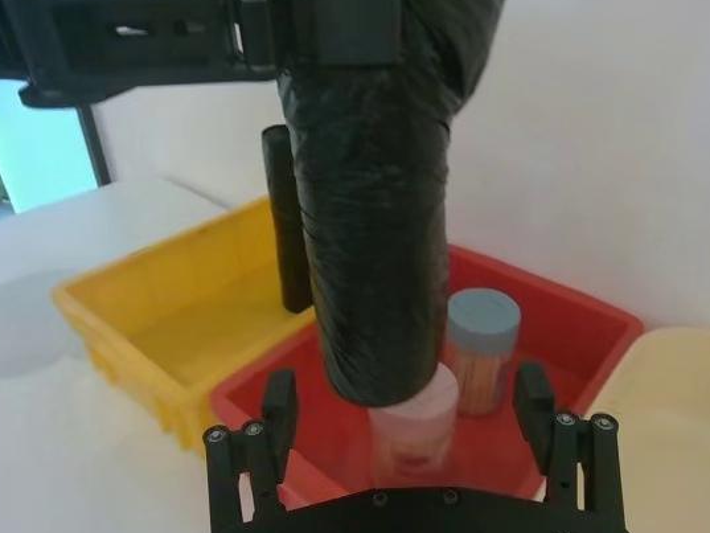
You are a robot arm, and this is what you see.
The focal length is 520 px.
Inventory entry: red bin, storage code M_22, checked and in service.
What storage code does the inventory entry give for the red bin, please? The inventory entry gives the storage code M_22 for the red bin.
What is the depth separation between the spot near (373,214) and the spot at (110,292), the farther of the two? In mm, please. ~283mm.
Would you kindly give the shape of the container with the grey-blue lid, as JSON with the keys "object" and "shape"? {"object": "container with grey-blue lid", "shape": "cylindrical"}
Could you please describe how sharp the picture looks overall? The picture looks rather soft and slightly blurry, with little fine detail.
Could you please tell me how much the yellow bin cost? I'm sorry, but the price of the yellow bin can't be told from a photo.
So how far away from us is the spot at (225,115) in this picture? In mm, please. ~586mm.
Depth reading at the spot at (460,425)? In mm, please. ~360mm.
